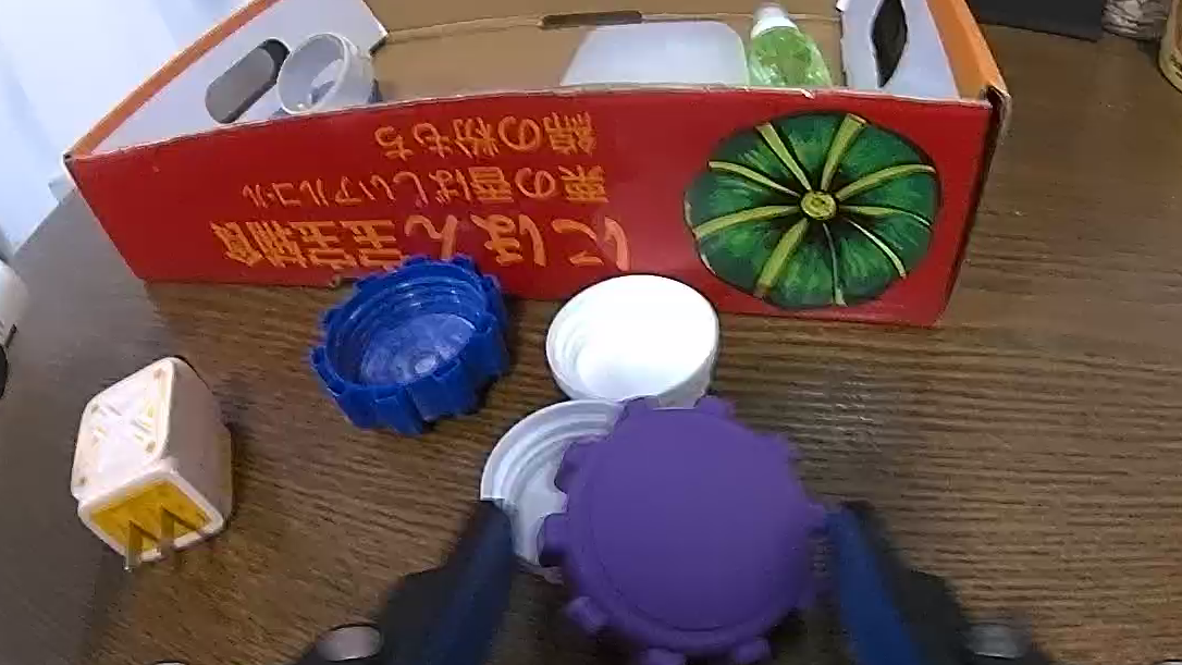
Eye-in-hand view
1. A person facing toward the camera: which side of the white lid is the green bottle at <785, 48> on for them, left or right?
left
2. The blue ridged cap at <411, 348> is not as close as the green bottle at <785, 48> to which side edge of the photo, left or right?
right
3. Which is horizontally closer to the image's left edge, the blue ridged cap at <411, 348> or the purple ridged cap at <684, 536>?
the blue ridged cap
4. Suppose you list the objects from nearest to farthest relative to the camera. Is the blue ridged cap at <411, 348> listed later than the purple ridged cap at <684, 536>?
yes
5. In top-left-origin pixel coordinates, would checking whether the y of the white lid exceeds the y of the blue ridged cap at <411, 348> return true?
yes
